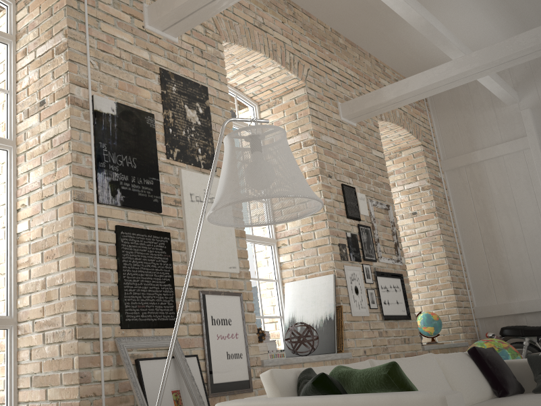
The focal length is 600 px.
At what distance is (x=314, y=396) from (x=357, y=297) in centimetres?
390

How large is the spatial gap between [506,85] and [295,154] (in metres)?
3.91

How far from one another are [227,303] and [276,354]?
73cm

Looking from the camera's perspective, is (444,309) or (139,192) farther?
(444,309)

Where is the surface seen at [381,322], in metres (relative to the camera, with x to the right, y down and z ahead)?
(1.17, 1.28, 6.75)

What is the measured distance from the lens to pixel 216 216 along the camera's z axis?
242 centimetres

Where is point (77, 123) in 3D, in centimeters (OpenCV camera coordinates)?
(-128, -53, 387)

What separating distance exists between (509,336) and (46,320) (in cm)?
668

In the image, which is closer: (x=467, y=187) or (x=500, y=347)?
(x=500, y=347)

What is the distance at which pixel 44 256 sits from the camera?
12.4ft

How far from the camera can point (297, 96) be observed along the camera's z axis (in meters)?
6.77

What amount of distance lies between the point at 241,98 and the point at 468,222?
4.43 meters

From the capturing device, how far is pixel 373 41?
8.24 m

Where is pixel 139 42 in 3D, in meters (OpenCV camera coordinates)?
(-1.02, -1.26, 4.59)

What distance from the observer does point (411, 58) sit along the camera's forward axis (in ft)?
29.2

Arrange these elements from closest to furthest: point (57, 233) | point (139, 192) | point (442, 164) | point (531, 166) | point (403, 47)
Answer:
point (57, 233) < point (139, 192) < point (403, 47) < point (531, 166) < point (442, 164)

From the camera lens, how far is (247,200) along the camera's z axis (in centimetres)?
212

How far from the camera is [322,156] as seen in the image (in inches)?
260

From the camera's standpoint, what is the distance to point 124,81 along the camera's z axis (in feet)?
14.2

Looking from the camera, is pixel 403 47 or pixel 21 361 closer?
pixel 21 361

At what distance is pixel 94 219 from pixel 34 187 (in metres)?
0.55

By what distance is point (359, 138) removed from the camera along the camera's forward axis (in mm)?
7531

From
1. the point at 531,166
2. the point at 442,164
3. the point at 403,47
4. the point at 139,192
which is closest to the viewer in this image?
the point at 139,192
